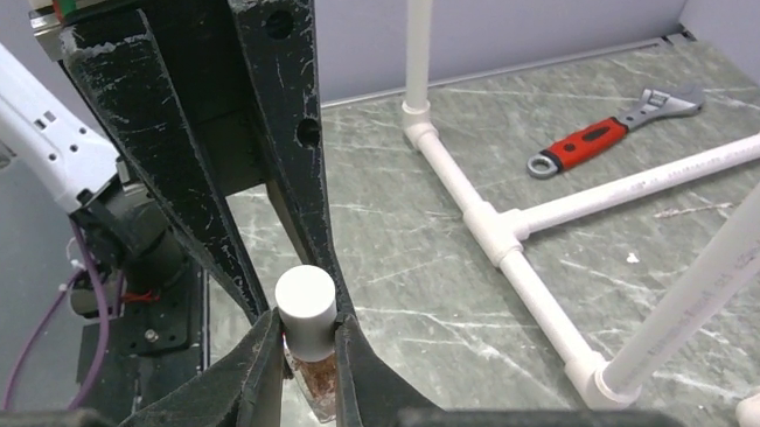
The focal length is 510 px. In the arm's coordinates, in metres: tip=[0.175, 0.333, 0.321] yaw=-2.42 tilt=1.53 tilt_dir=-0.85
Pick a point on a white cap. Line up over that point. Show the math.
White cap: at (306, 288)
Spot straight below the gripper: (308, 321)
Gap right in the picture ≈ 0.003 m
Gap up in the picture ≈ -0.003 m
Picture right, in the arm's axes = (cos(yaw), sin(yaw)) = (cos(-2.42), sin(-2.42)) = (-0.751, -0.661)
Picture up, in the arm's axes = (-sin(yaw), cos(yaw)) = (0.661, -0.751)
Move = gap right × picture right + gap up × picture up = 0.003 × (-0.751, -0.661) + (-0.003) × (0.661, -0.751) = (-0.004, 0.000) m
New position = tip + move = (0.175, 0.333) + (-0.004, 0.000) = (0.171, 0.333) m
Distance to move = √((-0.004)² + 0.000²) = 0.004 m
Already lined up (within 0.02 m)? 0.004 < 0.02, so yes
